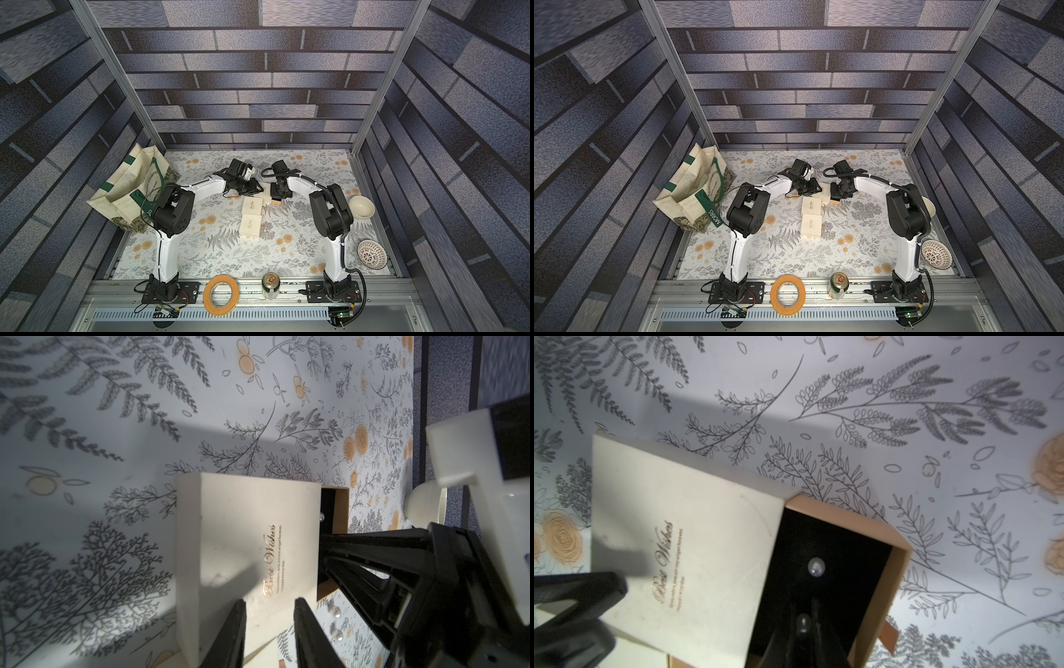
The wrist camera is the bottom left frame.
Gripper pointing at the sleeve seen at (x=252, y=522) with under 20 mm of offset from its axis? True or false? false
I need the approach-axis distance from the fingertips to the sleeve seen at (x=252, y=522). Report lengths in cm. 1.9
